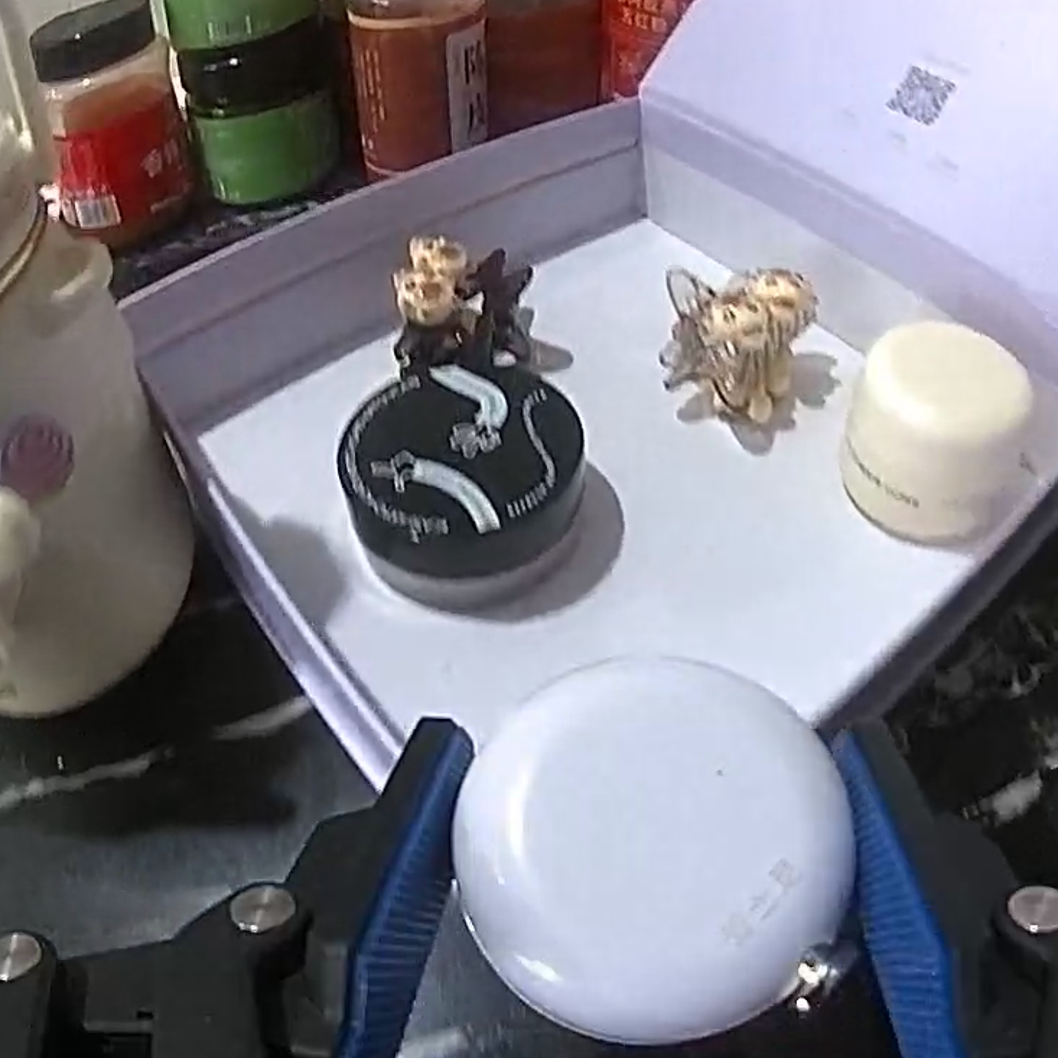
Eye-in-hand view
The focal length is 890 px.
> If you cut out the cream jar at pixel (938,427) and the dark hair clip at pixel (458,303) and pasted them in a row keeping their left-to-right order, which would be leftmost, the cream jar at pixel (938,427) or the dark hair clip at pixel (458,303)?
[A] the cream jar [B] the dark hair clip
B
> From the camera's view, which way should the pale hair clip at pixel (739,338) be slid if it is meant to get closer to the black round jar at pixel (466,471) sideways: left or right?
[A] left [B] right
A
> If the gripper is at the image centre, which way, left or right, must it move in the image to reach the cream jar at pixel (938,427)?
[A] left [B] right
B
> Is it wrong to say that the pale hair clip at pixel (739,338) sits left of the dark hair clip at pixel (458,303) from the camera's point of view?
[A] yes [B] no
A
